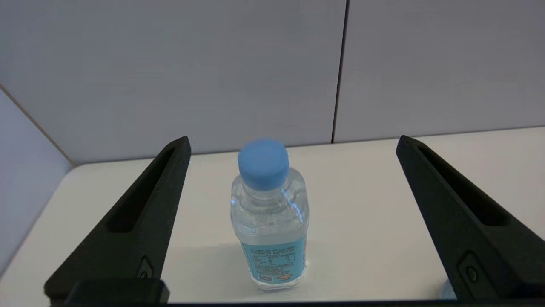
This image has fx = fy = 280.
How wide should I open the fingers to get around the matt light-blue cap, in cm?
Approx. 3.1 cm.
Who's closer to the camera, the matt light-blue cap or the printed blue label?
The matt light-blue cap.
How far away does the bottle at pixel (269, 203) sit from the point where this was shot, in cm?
Approx. 18.4 cm.
